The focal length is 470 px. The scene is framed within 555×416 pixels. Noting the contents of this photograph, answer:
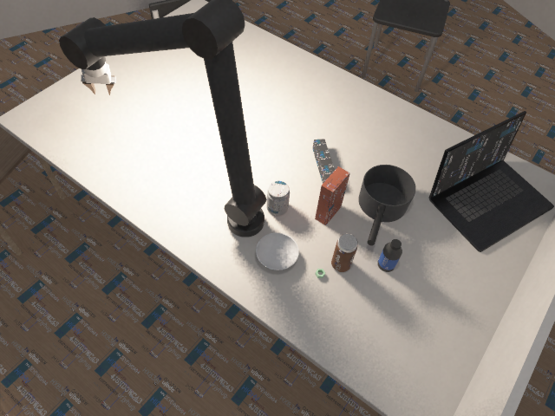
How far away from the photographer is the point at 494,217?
155.5cm

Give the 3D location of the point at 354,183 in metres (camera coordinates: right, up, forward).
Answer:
(0.266, 0.086, 1.630)

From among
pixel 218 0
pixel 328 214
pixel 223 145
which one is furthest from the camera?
pixel 328 214

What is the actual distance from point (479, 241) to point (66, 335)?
1.814m

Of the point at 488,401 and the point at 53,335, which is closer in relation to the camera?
the point at 488,401

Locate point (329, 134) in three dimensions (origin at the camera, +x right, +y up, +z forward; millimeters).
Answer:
(193, 274, 1759)

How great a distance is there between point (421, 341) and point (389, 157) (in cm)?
68.1

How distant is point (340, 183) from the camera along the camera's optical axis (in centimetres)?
139.6

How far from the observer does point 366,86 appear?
6.323 feet

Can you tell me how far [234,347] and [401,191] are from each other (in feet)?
3.565

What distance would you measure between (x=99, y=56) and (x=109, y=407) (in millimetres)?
1496

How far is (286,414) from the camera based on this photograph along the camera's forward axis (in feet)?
6.588

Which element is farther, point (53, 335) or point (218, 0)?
point (53, 335)

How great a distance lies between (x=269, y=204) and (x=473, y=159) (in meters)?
0.701

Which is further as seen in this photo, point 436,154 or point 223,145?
point 436,154

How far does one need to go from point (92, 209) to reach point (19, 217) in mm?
377

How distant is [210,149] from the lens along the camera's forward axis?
1691 mm

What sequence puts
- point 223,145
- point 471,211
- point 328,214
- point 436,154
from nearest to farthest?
point 223,145
point 328,214
point 471,211
point 436,154

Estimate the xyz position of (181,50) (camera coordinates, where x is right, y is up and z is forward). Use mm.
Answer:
(-410, 673, 2009)

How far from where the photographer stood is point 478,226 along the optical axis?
153.2cm

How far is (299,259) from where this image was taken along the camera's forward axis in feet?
4.745

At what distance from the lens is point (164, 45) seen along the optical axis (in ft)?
3.408

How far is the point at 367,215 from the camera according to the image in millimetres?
1553
